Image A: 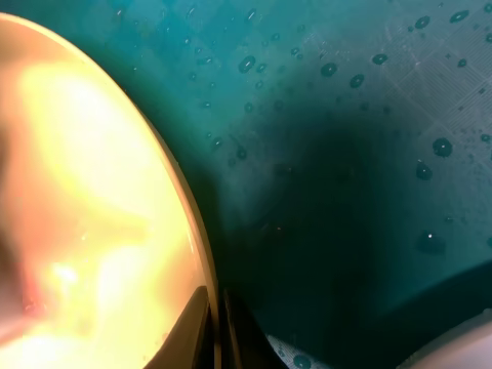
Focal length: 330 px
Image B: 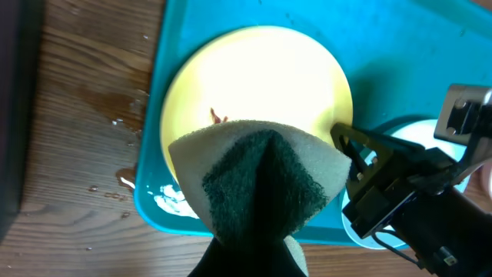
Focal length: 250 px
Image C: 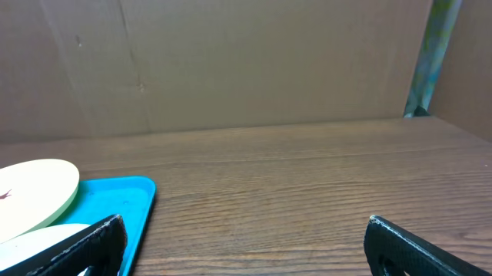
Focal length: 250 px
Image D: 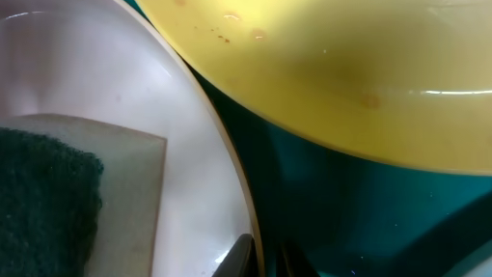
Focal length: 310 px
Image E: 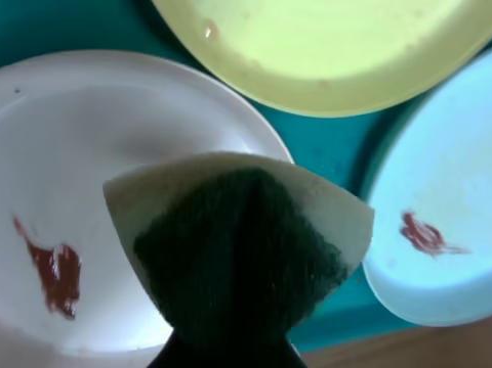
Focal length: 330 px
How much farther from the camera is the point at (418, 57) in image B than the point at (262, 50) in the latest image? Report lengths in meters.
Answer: 0.118 m.
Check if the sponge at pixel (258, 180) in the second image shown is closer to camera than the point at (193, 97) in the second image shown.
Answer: Yes.
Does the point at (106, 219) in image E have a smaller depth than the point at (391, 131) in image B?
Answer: Yes.
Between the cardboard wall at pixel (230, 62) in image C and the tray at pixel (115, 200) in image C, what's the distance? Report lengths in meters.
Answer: 0.357 m.
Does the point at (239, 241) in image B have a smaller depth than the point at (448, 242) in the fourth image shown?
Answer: Yes.
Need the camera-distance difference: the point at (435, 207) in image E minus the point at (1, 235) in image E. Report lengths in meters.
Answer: 0.069 m.
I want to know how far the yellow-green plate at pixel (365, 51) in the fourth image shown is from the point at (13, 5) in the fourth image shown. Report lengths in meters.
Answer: 0.127 m.
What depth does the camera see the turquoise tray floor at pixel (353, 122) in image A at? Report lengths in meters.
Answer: 0.086 m.
